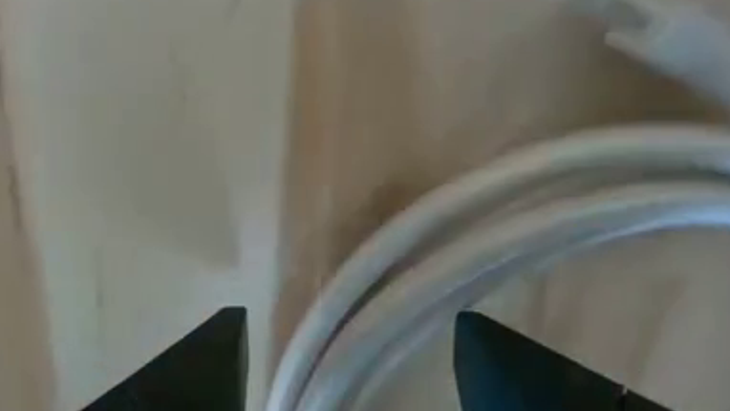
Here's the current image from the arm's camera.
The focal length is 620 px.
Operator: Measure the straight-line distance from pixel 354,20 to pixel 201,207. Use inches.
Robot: 1.7 in
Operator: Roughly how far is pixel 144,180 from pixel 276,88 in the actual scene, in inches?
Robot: 1.1 in
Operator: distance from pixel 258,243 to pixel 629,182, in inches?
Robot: 2.6 in
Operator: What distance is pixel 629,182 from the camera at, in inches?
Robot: 4.4 in
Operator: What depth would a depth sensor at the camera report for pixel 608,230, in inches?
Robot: 4.4 in
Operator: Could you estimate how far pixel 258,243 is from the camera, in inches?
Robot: 4.6 in
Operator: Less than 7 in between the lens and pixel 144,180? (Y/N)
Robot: Y
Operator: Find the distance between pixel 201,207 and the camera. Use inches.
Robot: 4.4 in
